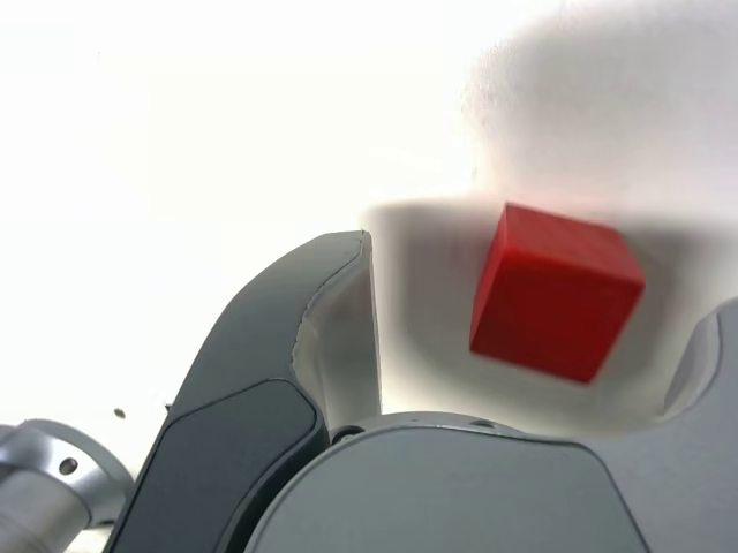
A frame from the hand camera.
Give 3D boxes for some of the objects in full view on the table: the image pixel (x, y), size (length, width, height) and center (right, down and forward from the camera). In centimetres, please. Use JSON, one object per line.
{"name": "red cube", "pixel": [555, 294], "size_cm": [4.2, 4.0, 3.8], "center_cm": [5.9, 0.3, 15.2]}

